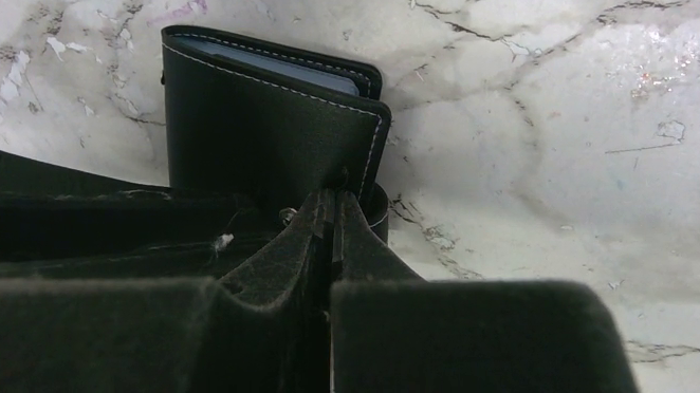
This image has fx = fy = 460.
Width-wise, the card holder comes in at 5.3 cm.
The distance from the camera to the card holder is 14.4 cm.
